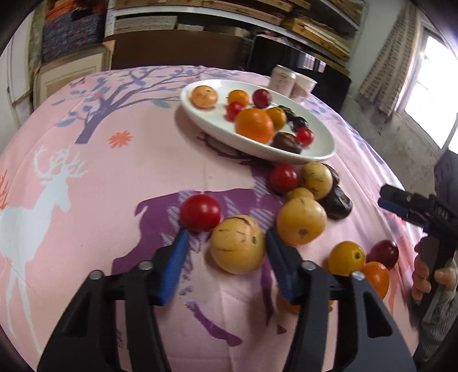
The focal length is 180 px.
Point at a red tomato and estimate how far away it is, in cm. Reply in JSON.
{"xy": [201, 211], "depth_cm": 11.9}
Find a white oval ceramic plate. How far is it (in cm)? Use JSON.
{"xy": [322, 147], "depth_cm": 24.2}
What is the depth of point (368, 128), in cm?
109.8
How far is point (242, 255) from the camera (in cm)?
9.9
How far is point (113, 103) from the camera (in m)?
0.238
